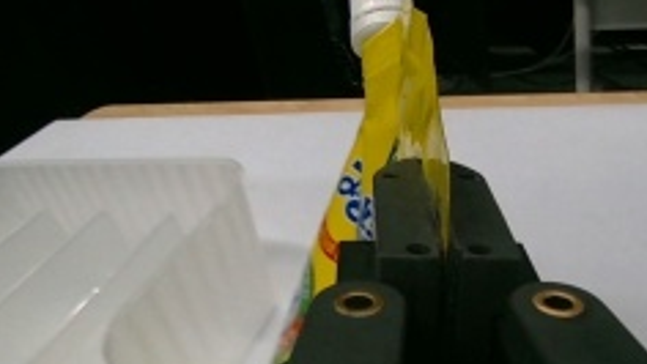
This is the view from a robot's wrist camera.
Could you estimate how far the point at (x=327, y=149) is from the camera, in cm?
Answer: I'd say 50.1 cm.
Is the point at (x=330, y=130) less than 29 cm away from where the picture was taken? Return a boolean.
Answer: False
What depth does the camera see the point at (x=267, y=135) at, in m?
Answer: Somewhere near 0.553 m.
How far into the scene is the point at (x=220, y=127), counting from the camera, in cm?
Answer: Approximately 59.7 cm.
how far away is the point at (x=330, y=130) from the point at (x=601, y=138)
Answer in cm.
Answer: Around 22.6 cm, point to point.
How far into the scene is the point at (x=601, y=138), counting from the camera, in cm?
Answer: 40.6 cm.
